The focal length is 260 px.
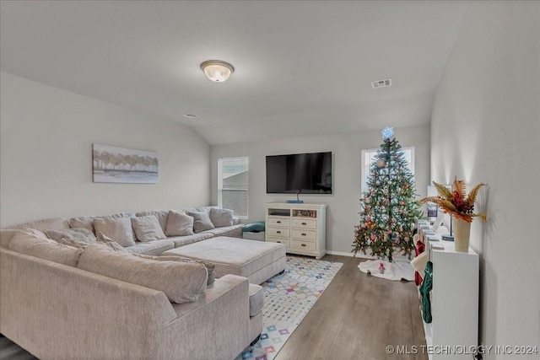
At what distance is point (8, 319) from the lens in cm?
210

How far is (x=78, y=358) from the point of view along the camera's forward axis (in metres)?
1.60

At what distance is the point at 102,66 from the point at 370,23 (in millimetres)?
2744

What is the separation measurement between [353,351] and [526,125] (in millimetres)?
1933

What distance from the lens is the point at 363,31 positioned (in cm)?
216

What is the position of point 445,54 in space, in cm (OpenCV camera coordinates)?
(172, -123, 253)

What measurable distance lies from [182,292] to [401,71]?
3090 mm

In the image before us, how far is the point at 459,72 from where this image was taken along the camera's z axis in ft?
7.17

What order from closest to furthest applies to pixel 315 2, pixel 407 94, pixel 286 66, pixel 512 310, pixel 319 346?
1. pixel 512 310
2. pixel 315 2
3. pixel 319 346
4. pixel 286 66
5. pixel 407 94

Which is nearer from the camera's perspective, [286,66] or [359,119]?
[286,66]

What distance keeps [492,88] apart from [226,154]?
5.31 metres

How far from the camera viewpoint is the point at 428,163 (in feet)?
14.3

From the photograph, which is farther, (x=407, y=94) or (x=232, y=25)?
(x=407, y=94)

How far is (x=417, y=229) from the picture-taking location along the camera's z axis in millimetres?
3559

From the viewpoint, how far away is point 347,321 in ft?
8.27

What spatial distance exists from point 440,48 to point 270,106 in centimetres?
243

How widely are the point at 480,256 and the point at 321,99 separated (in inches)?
113

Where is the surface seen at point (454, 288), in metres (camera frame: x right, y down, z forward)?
(1.19, 0.70, 1.67)

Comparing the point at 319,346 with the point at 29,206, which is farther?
the point at 29,206

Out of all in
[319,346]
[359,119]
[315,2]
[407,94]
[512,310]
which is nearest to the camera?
[512,310]

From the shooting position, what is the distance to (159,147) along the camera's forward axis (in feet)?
16.5

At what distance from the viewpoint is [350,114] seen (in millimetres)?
4434

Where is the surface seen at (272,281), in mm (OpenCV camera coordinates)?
(41, 1392, 3564)
